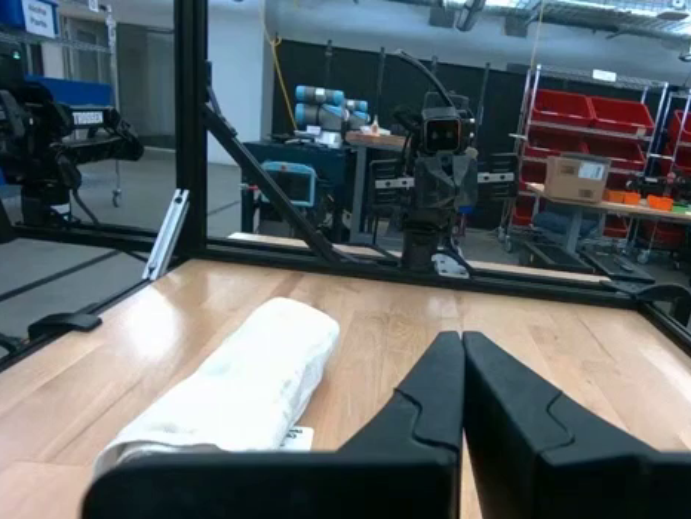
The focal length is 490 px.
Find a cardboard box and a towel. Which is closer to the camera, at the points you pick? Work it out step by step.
Cardboard box: pixel (579, 171), depth ≈ 286.5 cm
Towel: pixel (229, 410), depth ≈ 30.5 cm
Depths: 30.5 < 286.5
Closer: towel
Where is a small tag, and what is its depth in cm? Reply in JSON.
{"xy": [601, 74], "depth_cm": 444.1}
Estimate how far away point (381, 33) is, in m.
4.551
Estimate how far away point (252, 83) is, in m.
4.563
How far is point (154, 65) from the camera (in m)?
4.397
